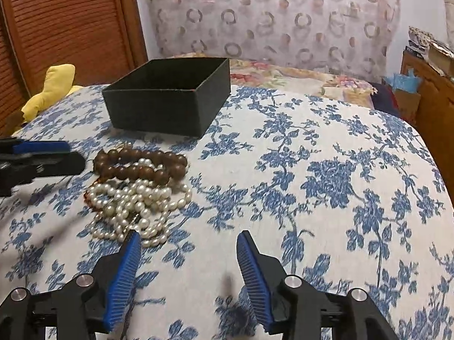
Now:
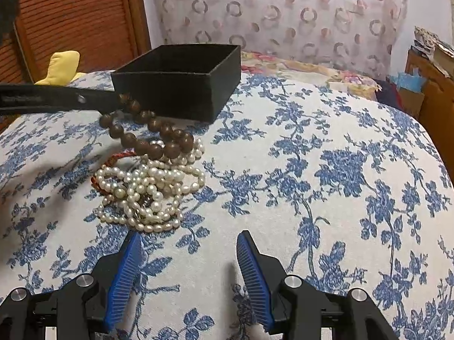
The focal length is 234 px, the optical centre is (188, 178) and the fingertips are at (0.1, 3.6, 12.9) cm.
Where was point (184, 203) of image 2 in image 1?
[171, 219]
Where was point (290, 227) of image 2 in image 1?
[274, 241]
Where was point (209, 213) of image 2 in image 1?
[194, 228]
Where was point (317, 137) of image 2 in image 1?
[305, 148]
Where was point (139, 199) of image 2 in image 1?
[128, 216]
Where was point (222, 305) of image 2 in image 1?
[205, 317]
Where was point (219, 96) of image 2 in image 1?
[207, 110]
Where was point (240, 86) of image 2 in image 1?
[230, 98]
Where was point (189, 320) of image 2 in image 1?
[174, 331]
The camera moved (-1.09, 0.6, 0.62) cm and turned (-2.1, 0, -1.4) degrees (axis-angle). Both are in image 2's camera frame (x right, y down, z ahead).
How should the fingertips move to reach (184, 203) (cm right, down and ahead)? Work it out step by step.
Match in image 1: (171, 219)
Lens distortion: small
Corrected for the turn = (171, 219) rotated by (2.1, 0, 1.4) degrees = (170, 210)
Shift in x = 170 - 184 = -14 px
Pixels from centre = 170 - 188 = -18 px
Depth = (focal length * move right - pixels from centre * move ahead) / shift = (234 * (-1.09) - (-18) * 0.62) / (-14) = (-255.06 - (-11.16)) / (-14) = -243.9 / (-14) = 17.4 cm
Right of the camera = (x - centre x) * depth / focal length = (184 - 188) * 17.4 / 234 = -0.3 cm
Down from the camera = (y - centre y) * depth / focal length = (203 - 178) * 17.4 / 234 = 1.9 cm
From the fingertips = (right, down, depth) - fingertips = (-0.3, 1.9, 17.4) - (0.1, 3.6, 12.9) = (-0.4, -1.7, 4.5) cm
Between the fingers? no
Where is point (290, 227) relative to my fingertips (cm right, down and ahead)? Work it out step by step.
Match in image 1: (274, 241)
Lens distortion: too large to triangulate
Estimated depth ≈ 14.6 cm
Right of the camera ≈ 6.9 cm
Down from the camera ≈ 3.3 cm
From the fingertips = (right, down, depth) - fingertips = (6.9, 3.3, 14.6) - (0.1, 3.6, 12.9) = (6.8, -0.3, 1.7) cm
Between the fingers? no
